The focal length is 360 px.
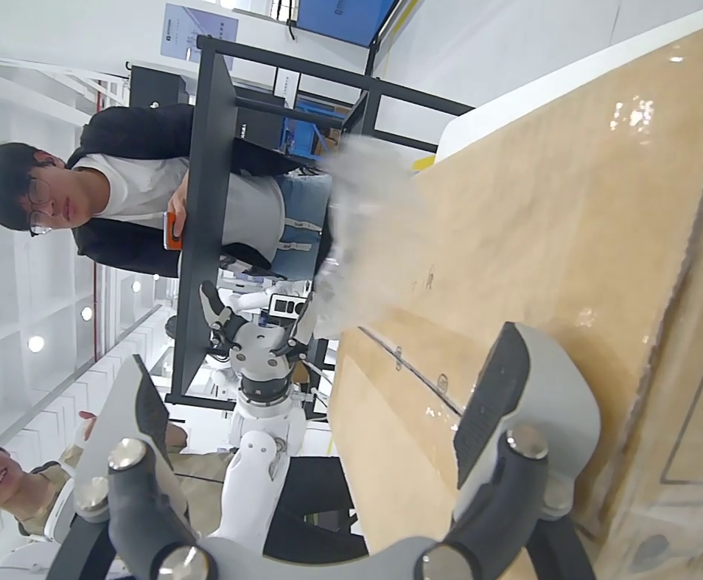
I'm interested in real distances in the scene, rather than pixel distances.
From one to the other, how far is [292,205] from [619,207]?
1070mm

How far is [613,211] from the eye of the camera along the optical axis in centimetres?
9.5

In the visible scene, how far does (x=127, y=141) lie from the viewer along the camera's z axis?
84.1 centimetres

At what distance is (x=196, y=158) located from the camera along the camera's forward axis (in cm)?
72.7

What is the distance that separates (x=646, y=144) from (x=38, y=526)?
4.078ft

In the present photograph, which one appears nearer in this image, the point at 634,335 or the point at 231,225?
the point at 634,335

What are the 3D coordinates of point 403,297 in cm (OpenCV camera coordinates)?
(3.1, 0.8, 22.4)

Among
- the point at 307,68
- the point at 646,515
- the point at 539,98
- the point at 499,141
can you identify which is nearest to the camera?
the point at 646,515

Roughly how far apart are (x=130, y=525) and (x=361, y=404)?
0.229m

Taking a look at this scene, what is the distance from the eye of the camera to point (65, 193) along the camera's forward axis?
758mm

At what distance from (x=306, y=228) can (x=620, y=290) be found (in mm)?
1073

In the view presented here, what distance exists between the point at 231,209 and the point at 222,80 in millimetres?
352

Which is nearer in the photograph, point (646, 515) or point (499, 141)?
point (646, 515)

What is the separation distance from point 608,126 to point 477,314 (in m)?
0.076

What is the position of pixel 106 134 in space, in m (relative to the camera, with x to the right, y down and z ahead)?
(-0.591, -0.371, 0.829)

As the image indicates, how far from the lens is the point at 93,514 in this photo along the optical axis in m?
0.066

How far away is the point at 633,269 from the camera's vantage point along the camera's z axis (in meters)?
0.086

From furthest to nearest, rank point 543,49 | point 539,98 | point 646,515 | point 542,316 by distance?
point 543,49 > point 539,98 > point 542,316 > point 646,515

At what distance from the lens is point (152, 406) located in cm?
9.4

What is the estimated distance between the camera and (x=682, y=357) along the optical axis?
7.7 centimetres

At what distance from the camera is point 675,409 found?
79 mm

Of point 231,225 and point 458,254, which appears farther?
point 231,225

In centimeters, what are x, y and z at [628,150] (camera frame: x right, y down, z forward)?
(7.2, -3.6, 9.4)
